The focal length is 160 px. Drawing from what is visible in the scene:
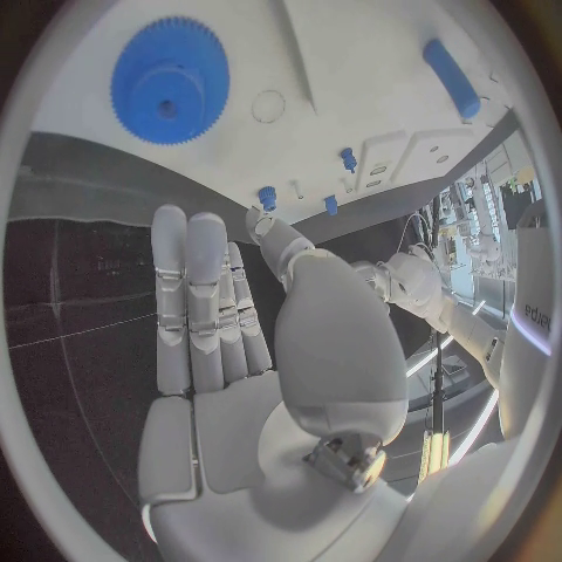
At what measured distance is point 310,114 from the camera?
0.094 m

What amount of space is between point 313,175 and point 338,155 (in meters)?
0.041

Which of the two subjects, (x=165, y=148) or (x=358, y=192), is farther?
(x=358, y=192)

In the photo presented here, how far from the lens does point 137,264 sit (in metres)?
0.544

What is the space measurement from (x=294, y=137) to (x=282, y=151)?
0.058 ft

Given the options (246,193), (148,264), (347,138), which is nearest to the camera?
(347,138)

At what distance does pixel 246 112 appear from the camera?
84 mm

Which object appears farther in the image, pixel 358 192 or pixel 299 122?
pixel 358 192

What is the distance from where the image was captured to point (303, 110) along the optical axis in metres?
0.090

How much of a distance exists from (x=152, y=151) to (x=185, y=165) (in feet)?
0.106

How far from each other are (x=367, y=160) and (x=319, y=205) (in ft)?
0.452

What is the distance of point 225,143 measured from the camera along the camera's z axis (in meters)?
0.105

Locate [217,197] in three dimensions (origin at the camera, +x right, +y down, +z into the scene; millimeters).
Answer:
(-72, -83, 179)

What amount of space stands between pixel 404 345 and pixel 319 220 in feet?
4.663

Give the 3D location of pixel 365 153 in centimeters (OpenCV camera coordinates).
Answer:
(10.1, -11.4, 13.8)

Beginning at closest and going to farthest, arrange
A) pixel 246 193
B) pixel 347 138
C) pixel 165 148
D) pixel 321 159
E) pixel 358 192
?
pixel 165 148 → pixel 347 138 → pixel 321 159 → pixel 246 193 → pixel 358 192

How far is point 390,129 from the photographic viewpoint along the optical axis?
10.5cm

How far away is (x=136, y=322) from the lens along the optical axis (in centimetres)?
49.3

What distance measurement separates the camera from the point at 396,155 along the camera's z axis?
0.453 feet

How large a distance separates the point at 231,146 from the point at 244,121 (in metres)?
0.025

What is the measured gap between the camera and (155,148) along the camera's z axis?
0.080 meters

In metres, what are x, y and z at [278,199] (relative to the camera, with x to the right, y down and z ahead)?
(0.004, -0.097, 0.225)

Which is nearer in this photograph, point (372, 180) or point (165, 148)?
point (165, 148)
